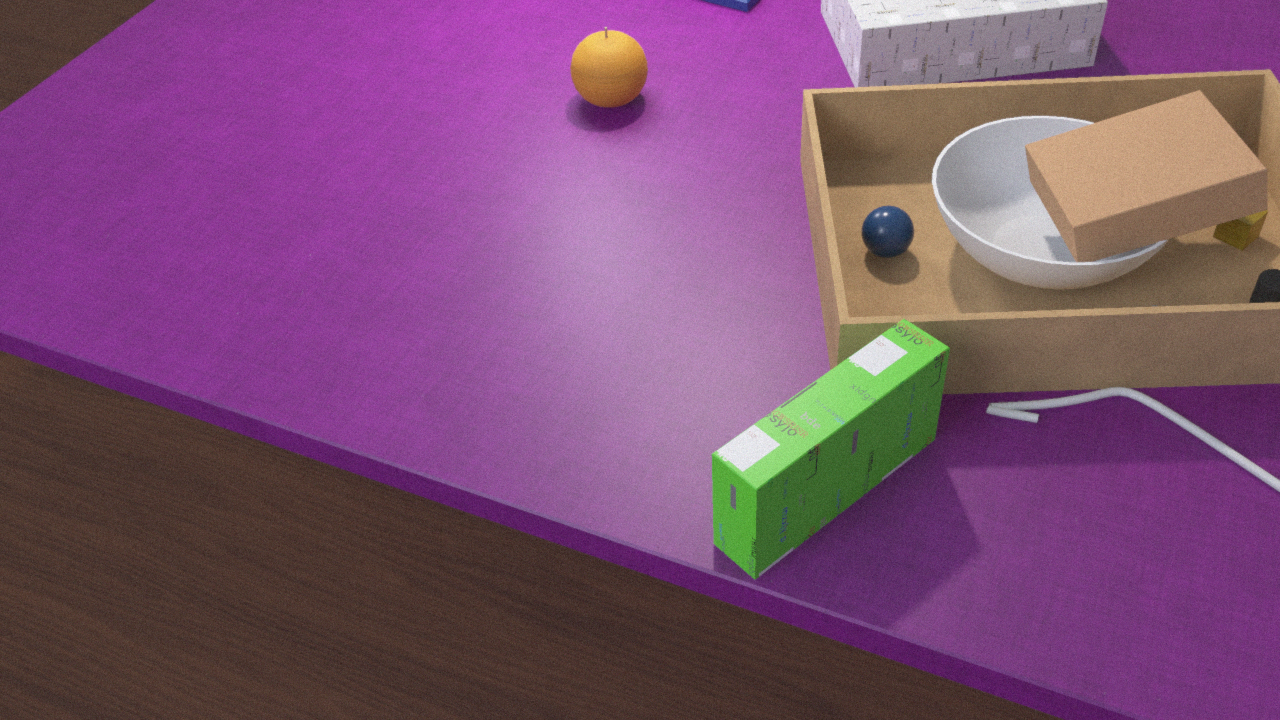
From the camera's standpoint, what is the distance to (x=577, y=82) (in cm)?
119.6

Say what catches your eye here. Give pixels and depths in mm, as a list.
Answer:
- box (1146, 177): 935 mm

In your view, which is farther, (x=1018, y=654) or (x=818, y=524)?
(x=818, y=524)

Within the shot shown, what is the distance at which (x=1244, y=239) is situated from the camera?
101.5 centimetres

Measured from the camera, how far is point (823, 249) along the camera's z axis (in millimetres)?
975

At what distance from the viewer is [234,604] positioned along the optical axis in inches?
67.29

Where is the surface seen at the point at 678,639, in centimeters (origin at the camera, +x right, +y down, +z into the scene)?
(5.0, 36.4, 163.2)

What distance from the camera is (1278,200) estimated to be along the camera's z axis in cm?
105.7

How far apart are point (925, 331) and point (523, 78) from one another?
56.7 centimetres

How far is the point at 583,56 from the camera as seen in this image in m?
1.183

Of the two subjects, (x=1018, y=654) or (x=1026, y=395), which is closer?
(x=1018, y=654)

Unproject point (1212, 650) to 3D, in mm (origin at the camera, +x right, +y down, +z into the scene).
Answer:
(350, 178, 767)

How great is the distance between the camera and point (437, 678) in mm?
1610

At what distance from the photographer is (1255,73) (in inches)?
42.31

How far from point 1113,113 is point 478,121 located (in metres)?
0.586

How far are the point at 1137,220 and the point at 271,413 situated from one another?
0.663 metres

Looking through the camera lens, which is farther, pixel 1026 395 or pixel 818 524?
pixel 1026 395

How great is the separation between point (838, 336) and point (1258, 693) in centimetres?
34.6
